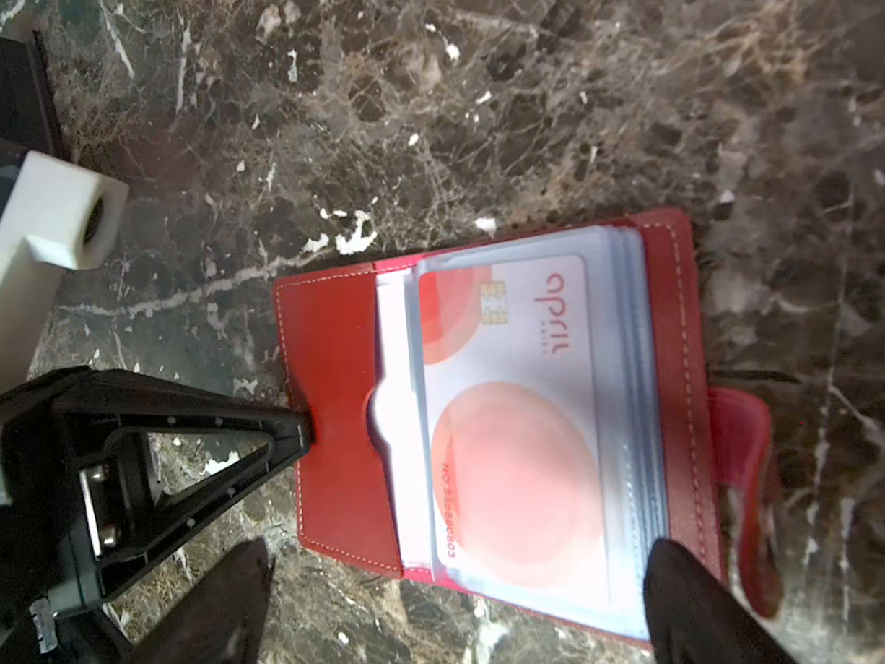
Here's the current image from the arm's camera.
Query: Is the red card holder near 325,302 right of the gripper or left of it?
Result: Left
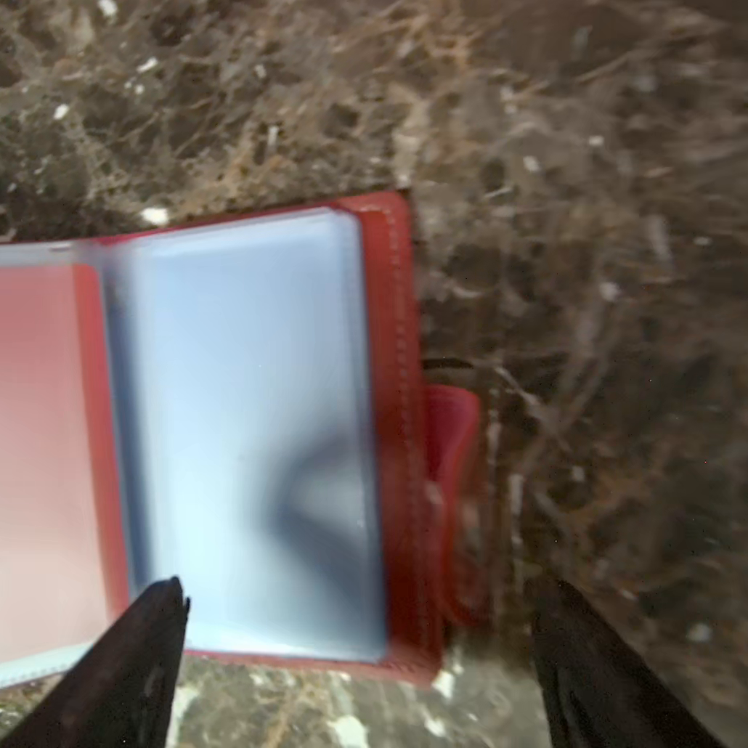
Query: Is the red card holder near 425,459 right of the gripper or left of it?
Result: Right
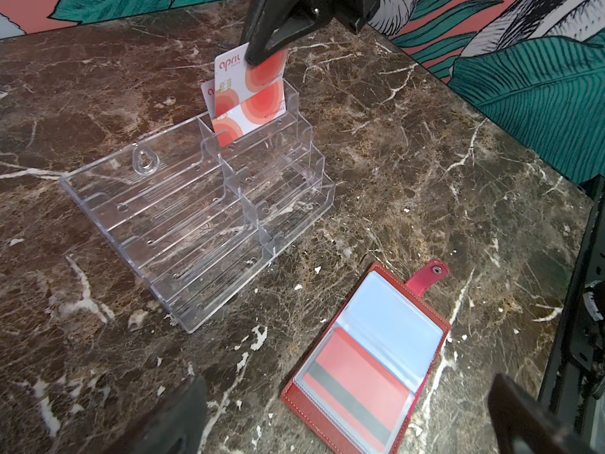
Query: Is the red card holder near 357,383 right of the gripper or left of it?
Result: Right
